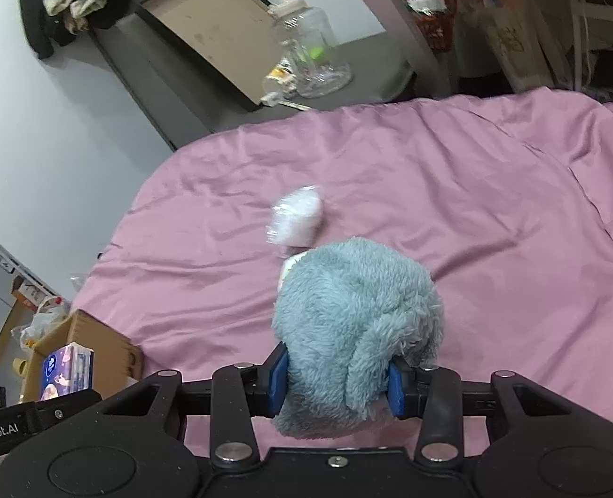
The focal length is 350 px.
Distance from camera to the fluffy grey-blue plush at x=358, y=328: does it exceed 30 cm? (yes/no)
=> no
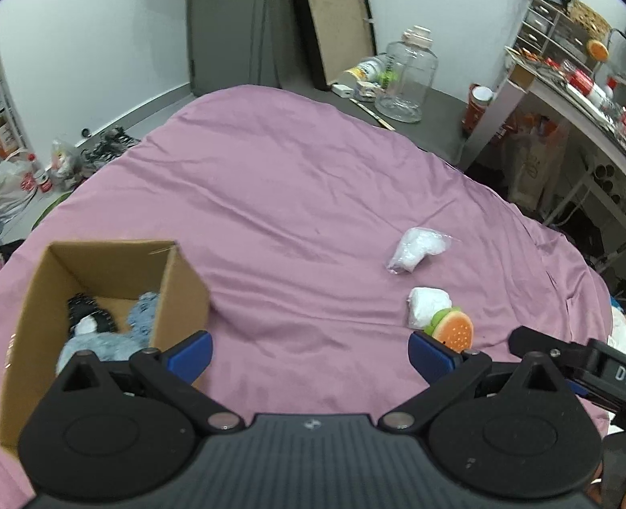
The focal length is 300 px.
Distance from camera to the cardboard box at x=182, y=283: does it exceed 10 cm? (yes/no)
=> yes
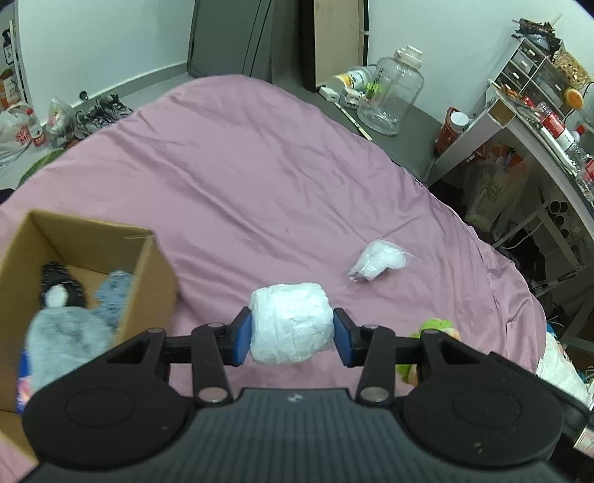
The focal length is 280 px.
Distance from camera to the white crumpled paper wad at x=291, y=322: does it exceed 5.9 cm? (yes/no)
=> yes
